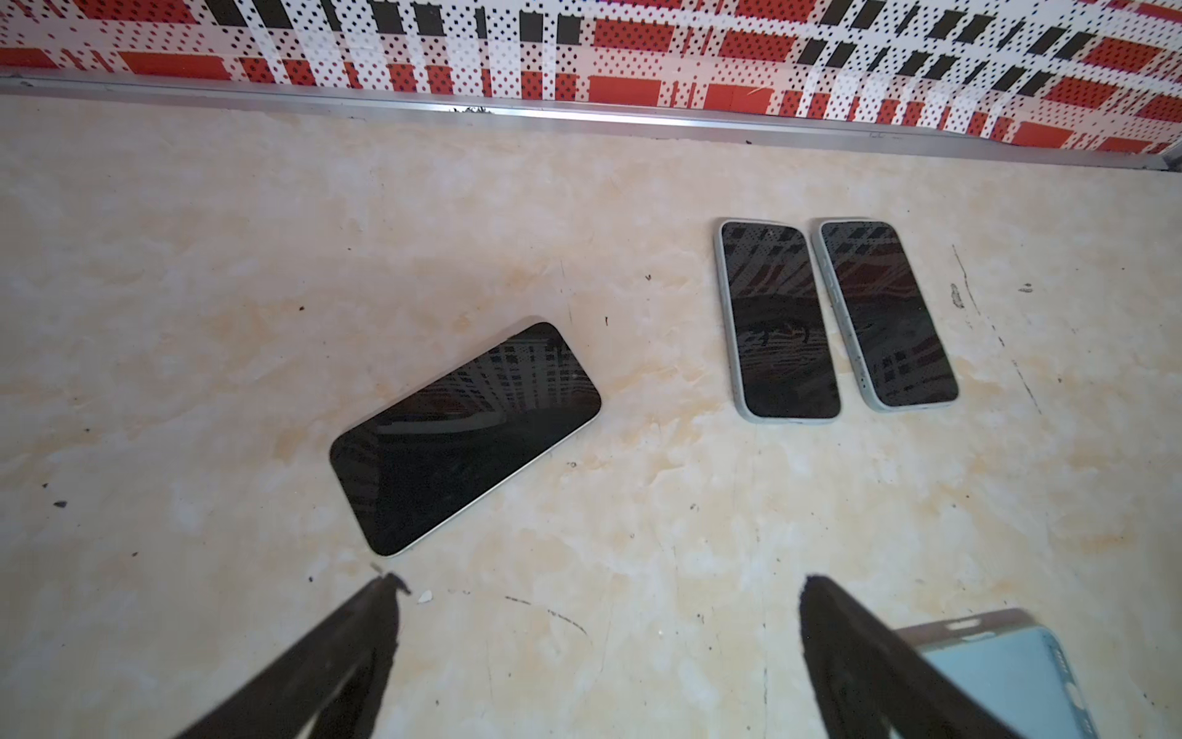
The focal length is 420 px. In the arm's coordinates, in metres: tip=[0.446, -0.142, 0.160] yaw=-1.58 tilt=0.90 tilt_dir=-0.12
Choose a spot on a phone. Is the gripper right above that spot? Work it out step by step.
Phone: pixel (782, 363)
Spot straight below the gripper: (559, 584)
Gap right in the picture ≈ 0.148 m
Gap up in the picture ≈ 0.127 m
Picture right, in the arm's axes = (cos(yaw), sin(yaw)) = (cos(-1.58), sin(-1.58)) = (-0.009, -1.000)
Picture up, in the arm's axes = (-sin(yaw), cos(yaw)) = (1.000, -0.009)
Move = gap right × picture right + gap up × picture up = 0.148 × (-0.009, -1.000) + 0.127 × (1.000, -0.009) = (0.126, -0.149) m
New position = tip + move = (0.446, -0.142) + (0.126, -0.149) = (0.572, -0.291) m
Length of the move = √(0.126² + (-0.149)²) = 0.195 m
Lined up (within 0.02 m)? 0.195 ≥ 0.02, so no
